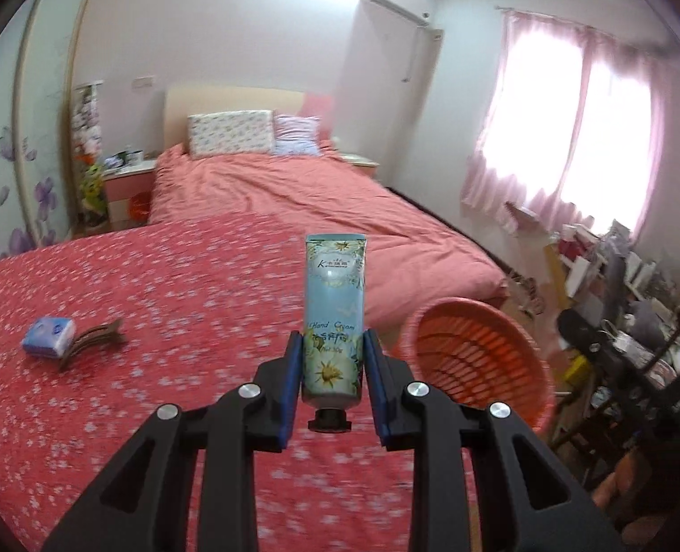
The point at [481, 151] sits 7 ft from the camera.
The camera sees the point at [259, 76] at a depth of 5 ft.
Of the two, the point at [499, 127] and the point at [357, 415], the farther is the point at [499, 127].
The distance from the camera to the point at [546, 220] is 6 ft.
The point at [378, 268] has a depth from the camera of 3 ft.
The camera's distance to the point at [184, 155] comes out to 5 ft.
